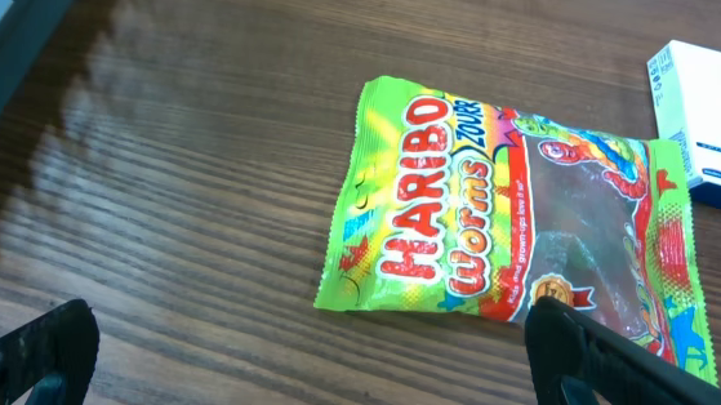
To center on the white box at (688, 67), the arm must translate right.
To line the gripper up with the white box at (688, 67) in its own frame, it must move 0.018m up.
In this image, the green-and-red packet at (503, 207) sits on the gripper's right.
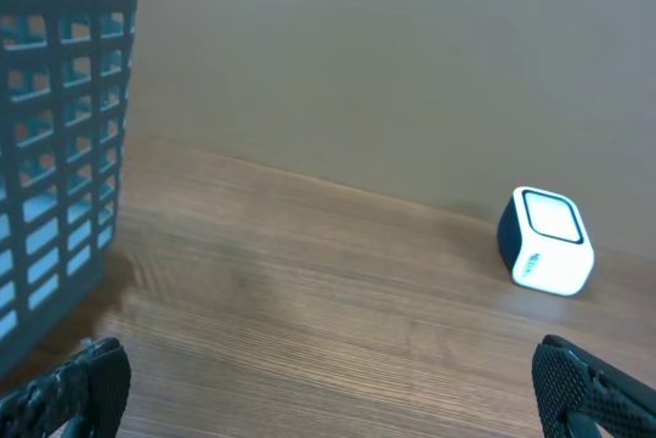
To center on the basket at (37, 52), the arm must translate left.
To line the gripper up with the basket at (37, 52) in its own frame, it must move 0.062m up.
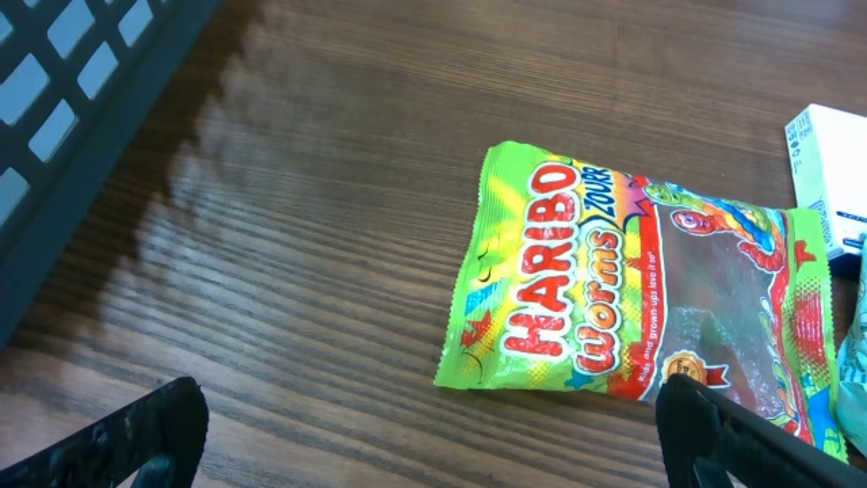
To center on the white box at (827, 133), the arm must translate right.
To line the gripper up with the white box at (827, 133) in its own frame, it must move 0.018m up.
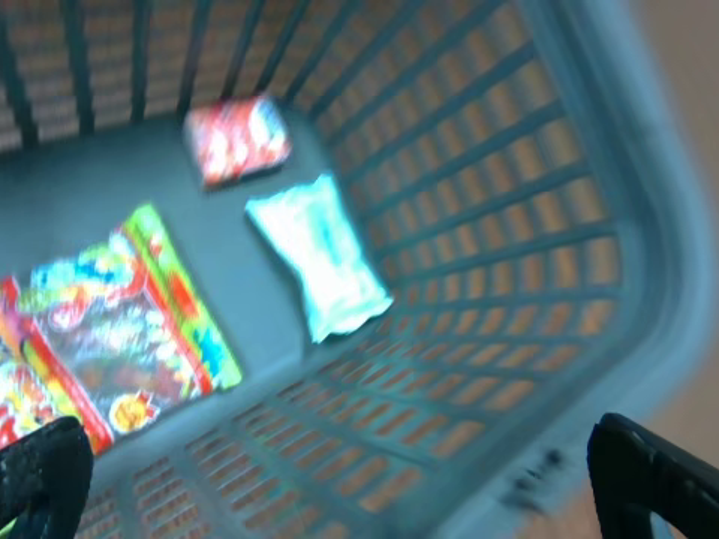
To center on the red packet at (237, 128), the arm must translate left.
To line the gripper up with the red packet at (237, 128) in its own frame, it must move 0.004m up.
